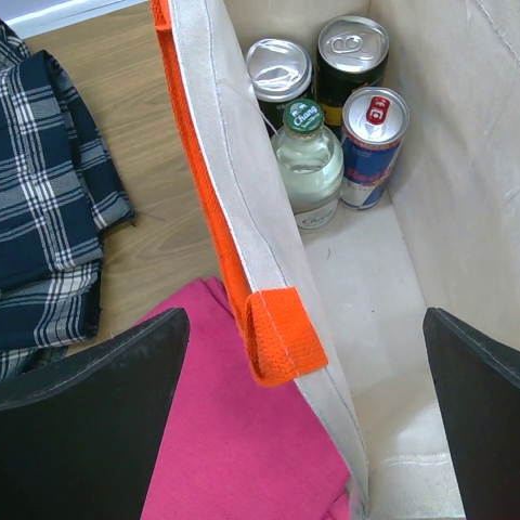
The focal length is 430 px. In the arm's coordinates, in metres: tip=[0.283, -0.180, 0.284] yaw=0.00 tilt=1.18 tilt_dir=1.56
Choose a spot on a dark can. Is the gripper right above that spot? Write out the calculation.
Dark can: pixel (353, 41)
Spot straight below the gripper: (305, 333)
Offset right in the image ≈ 0.033 m
Offset up in the image ≈ 0.236 m
Image right, in the arm's axes = (cos(yaw), sin(yaw)) = (cos(0.00), sin(0.00)) = (1.000, 0.000)
Image up, in the arm's axes = (-sin(yaw), cos(yaw)) = (0.000, 1.000)
Move = offset right × image right + offset up × image up = 0.033 × (1.000, 0.000) + 0.236 × (0.000, 1.000) = (0.033, 0.236) m
New position = tip + move = (0.283, -0.180) + (0.033, 0.236) = (0.316, 0.056) m
Distance to move = √(0.033² + 0.236²) = 0.238 m
Lined up (within 0.02 m)? 0.238 ≥ 0.02, so no
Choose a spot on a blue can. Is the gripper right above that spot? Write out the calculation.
Blue can: pixel (373, 119)
Spot straight below the gripper: (305, 333)
Offset right in the image ≈ 0.048 m
Offset up in the image ≈ 0.177 m
Image right, in the arm's axes = (cos(yaw), sin(yaw)) = (cos(0.00), sin(0.00)) = (1.000, 0.000)
Image up, in the arm's axes = (-sin(yaw), cos(yaw)) = (0.000, 1.000)
Move = offset right × image right + offset up × image up = 0.048 × (1.000, 0.000) + 0.177 × (0.000, 1.000) = (0.048, 0.177) m
New position = tip + move = (0.283, -0.180) + (0.048, 0.177) = (0.331, -0.003) m
Distance to move = √(0.048² + 0.177²) = 0.183 m
Lined up (within 0.02 m)? 0.183 ≥ 0.02, so no
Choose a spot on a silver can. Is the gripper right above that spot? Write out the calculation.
Silver can: pixel (278, 69)
Spot straight below the gripper: (305, 333)
Offset right in the image ≈ -0.024 m
Offset up in the image ≈ 0.206 m
Image right, in the arm's axes = (cos(yaw), sin(yaw)) = (cos(0.00), sin(0.00)) = (1.000, 0.000)
Image up, in the arm's axes = (-sin(yaw), cos(yaw)) = (0.000, 1.000)
Move = offset right × image right + offset up × image up = -0.024 × (1.000, 0.000) + 0.206 × (0.000, 1.000) = (-0.024, 0.206) m
New position = tip + move = (0.283, -0.180) + (-0.024, 0.206) = (0.259, 0.026) m
Distance to move = √((-0.024)² + 0.206²) = 0.207 m
Lined up (within 0.02 m)? 0.207 ≥ 0.02, so no
